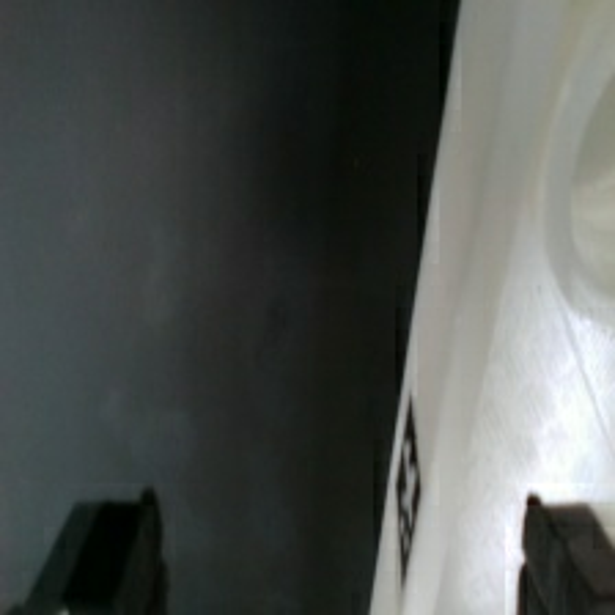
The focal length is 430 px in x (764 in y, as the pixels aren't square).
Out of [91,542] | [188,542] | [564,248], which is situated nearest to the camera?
[91,542]

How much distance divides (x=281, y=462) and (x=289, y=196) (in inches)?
1.94

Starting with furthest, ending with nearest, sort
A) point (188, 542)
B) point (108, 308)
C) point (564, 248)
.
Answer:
point (188, 542) → point (108, 308) → point (564, 248)

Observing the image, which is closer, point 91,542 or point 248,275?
point 91,542

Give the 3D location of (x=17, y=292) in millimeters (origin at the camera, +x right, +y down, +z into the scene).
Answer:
(-81, -2, 120)

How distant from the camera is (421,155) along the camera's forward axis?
0.099 metres

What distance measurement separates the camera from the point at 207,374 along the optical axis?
12.3 centimetres

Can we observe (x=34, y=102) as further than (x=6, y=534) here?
No

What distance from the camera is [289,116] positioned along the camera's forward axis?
0.325 ft

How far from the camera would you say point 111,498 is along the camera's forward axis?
141 millimetres

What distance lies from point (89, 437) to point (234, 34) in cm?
8.6

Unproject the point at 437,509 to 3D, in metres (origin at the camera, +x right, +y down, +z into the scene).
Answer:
(0.027, 0.025, 0.094)

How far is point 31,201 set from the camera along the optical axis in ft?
0.364

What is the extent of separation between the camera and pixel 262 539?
0.141m

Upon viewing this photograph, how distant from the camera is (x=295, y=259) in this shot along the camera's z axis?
0.110 metres

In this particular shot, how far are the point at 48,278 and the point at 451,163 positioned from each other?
10.5cm

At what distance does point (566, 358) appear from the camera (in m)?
0.108

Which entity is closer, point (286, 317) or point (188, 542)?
point (286, 317)

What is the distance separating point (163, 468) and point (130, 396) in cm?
1.7

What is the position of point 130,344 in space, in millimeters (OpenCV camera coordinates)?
(-51, 7, 122)

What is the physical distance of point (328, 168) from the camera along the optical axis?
102mm

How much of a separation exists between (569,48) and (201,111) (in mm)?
78

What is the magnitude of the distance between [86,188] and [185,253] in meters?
0.025
